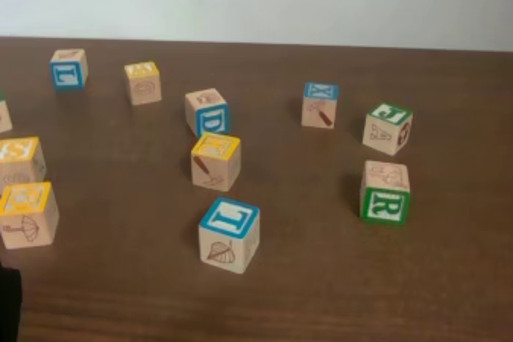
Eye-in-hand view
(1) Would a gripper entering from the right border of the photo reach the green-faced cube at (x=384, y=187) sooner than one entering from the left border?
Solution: yes
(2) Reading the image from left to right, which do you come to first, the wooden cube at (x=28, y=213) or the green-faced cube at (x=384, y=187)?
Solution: the wooden cube
